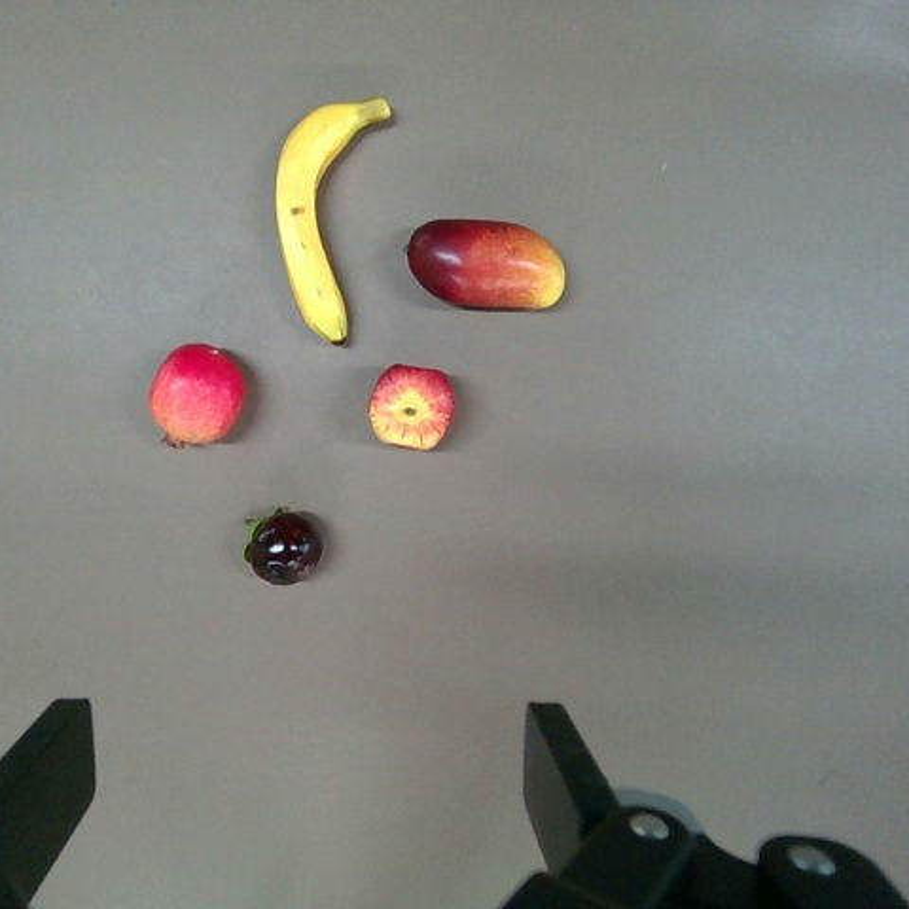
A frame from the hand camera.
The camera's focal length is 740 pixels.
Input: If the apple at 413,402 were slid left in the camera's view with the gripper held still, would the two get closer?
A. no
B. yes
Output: B.
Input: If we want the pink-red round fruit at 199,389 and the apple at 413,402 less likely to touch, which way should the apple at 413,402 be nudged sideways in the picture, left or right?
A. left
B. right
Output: B.
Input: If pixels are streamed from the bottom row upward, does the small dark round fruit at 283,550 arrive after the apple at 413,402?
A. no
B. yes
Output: A.
